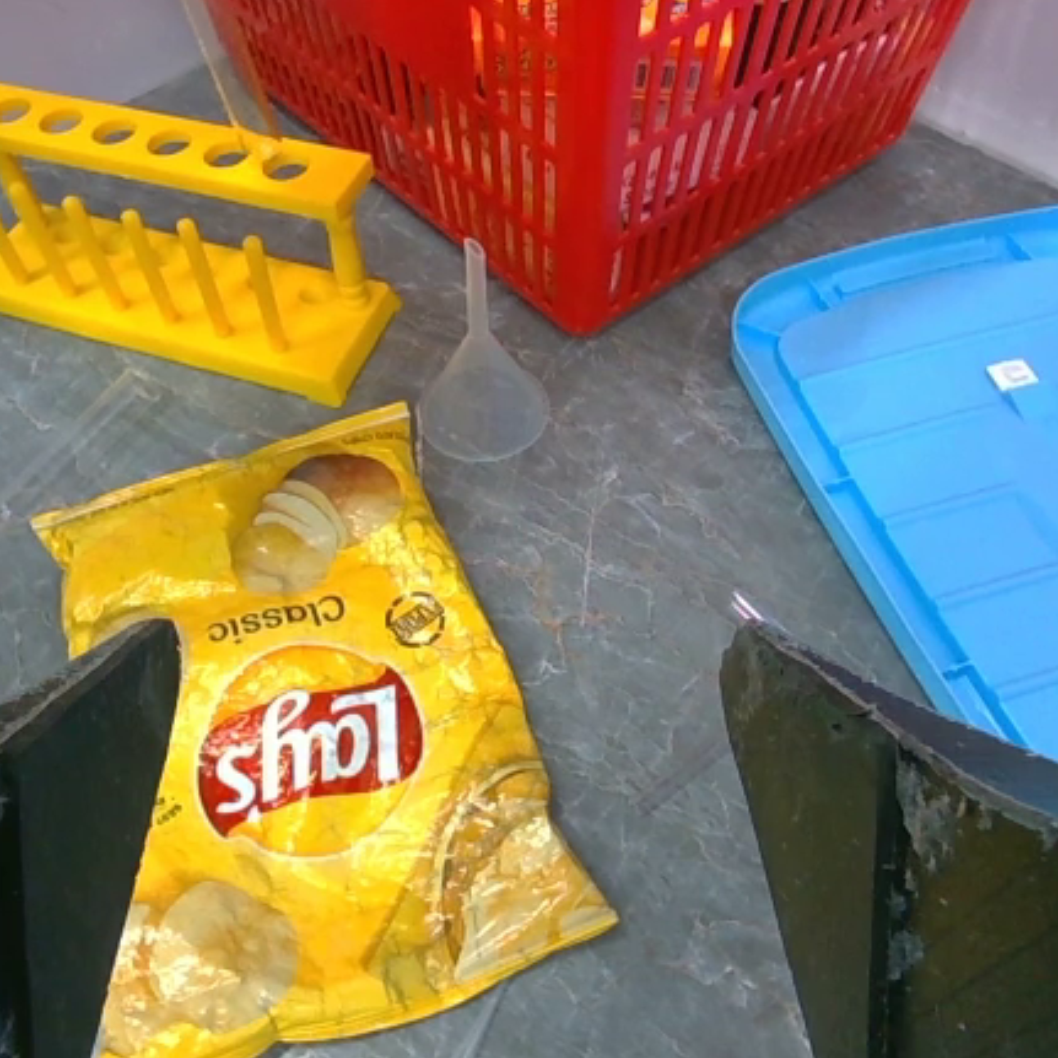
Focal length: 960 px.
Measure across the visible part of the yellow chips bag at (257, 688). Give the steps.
Real size ≈ 23.5 cm
Edges: (189, 472), (365, 1031)
Apparent size = √((365 − 189)² + (1031 − 472)²) = 586 px
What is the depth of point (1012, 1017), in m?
0.074
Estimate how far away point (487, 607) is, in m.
0.406
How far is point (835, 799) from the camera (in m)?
0.107
